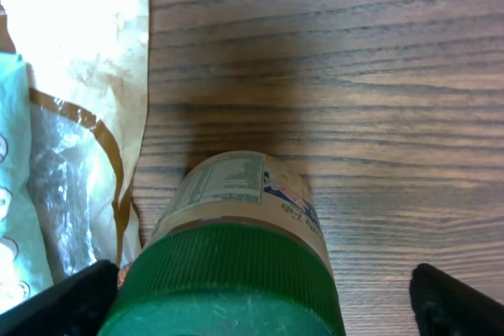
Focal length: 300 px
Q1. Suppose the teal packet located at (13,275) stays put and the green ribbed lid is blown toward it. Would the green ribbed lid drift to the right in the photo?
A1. no

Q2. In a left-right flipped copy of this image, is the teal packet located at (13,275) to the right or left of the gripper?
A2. right

